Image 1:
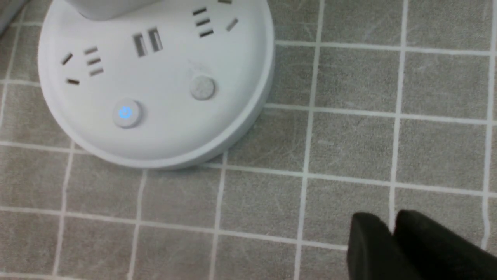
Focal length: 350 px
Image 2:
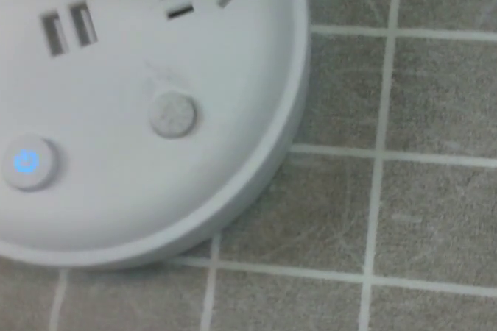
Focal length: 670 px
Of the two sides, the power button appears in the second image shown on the left.
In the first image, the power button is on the left.
